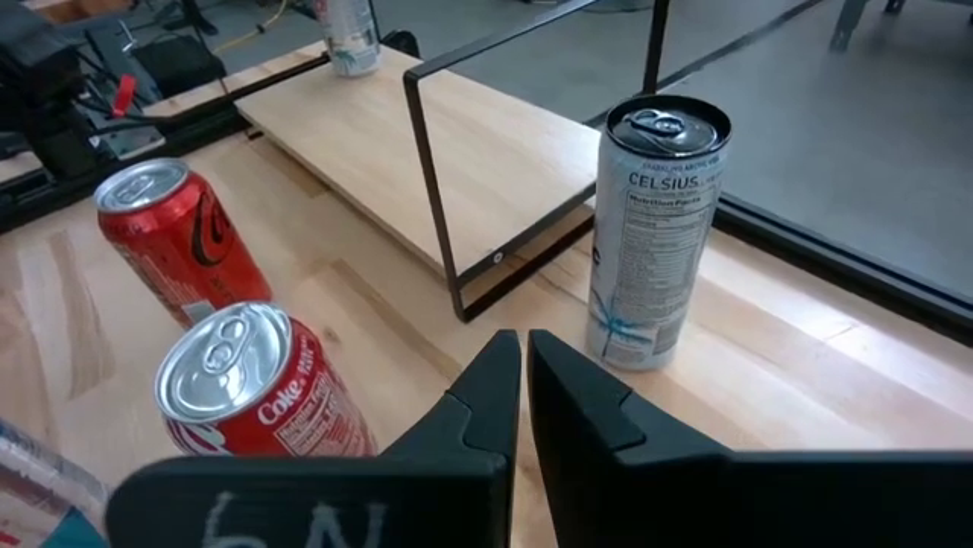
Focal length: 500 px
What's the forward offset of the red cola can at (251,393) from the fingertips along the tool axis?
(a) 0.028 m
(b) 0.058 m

b

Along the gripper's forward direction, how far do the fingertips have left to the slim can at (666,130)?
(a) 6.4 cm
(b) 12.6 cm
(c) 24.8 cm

b

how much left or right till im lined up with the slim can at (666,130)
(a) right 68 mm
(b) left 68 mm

a

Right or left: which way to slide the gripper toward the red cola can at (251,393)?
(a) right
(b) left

b

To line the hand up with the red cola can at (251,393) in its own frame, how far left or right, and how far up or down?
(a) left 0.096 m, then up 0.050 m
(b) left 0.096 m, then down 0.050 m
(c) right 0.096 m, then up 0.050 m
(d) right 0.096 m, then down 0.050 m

b

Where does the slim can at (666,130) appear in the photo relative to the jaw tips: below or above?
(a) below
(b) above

b

